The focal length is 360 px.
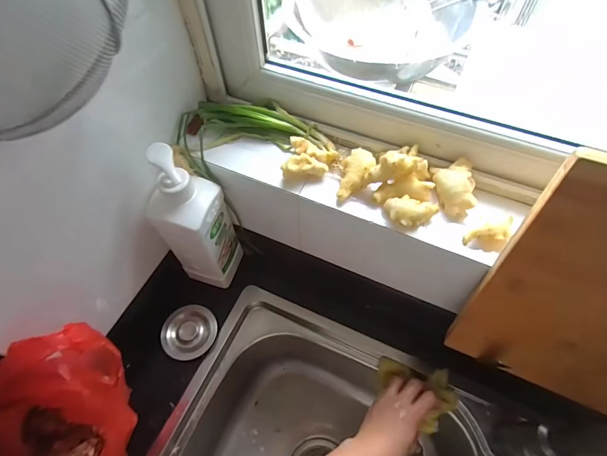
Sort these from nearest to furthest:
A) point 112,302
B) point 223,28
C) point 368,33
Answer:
point 223,28, point 112,302, point 368,33

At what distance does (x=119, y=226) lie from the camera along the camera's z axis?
1.472 feet

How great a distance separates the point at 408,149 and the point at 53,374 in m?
0.44

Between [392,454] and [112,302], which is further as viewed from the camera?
[112,302]

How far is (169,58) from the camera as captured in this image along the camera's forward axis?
1.420ft

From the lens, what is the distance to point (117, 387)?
17.02 inches

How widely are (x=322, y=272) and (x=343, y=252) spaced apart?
83 millimetres

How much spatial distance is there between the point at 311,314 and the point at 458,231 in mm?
290

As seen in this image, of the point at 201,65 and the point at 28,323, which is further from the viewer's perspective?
the point at 201,65

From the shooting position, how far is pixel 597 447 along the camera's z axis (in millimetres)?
468

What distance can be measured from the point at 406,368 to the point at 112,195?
1.521 feet

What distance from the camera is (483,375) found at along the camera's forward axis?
56.0 cm

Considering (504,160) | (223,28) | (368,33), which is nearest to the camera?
(504,160)

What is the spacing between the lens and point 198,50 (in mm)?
449

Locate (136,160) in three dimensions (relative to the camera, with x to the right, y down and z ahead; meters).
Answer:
(-0.206, -0.083, 0.441)

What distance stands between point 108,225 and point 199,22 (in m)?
0.27

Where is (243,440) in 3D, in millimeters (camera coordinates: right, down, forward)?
(-110, 385, 649)

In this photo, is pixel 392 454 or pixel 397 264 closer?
pixel 392 454

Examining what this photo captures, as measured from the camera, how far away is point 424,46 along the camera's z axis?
26.17 inches

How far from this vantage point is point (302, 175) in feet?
1.44

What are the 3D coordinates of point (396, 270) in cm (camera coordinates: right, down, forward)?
(19.0, 8.7, 72.9)

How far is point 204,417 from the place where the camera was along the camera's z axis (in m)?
0.54

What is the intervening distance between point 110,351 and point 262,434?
1.285ft
